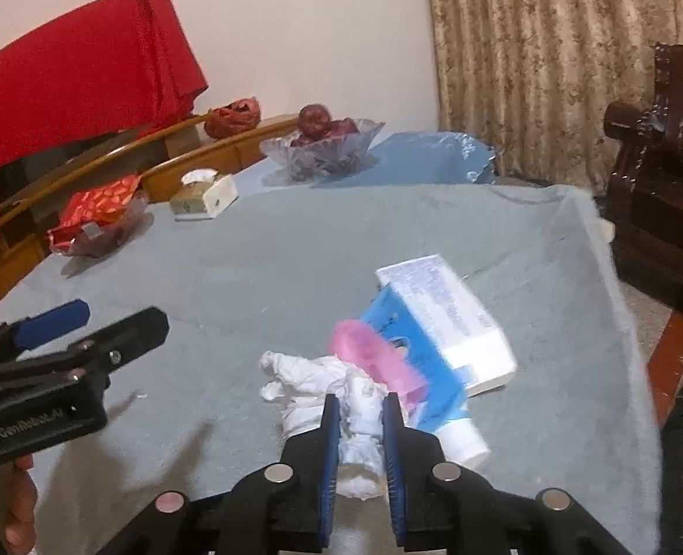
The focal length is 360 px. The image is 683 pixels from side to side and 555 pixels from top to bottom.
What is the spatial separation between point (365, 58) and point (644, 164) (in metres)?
1.688

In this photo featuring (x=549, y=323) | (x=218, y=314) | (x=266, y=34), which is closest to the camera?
(x=549, y=323)

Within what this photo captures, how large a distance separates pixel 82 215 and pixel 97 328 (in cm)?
39.1

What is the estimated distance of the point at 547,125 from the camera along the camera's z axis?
1773 millimetres

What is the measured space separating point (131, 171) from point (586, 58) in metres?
2.385

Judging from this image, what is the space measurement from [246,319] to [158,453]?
155mm

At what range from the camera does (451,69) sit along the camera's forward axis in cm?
215.5

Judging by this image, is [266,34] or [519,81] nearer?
[266,34]

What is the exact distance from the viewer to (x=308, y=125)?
69.0 cm

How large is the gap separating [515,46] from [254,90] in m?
1.554

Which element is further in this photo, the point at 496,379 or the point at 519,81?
the point at 519,81

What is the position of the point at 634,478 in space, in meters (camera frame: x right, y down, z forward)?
(0.152, 0.100, 0.115)

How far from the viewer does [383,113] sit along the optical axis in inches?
85.05

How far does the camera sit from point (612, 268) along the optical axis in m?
0.255

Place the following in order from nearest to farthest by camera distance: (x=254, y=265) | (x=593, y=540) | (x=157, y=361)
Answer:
1. (x=593, y=540)
2. (x=157, y=361)
3. (x=254, y=265)

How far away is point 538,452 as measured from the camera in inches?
6.37

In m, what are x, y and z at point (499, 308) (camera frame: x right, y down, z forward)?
(0.131, 0.024, 0.277)

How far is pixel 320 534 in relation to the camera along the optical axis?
0.195 ft

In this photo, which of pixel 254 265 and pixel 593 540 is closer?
pixel 593 540

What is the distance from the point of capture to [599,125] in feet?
4.901

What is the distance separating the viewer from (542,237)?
348mm

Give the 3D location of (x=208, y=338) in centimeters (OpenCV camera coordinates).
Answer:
(-12.6, 5.5, 31.8)

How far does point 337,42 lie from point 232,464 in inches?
86.79
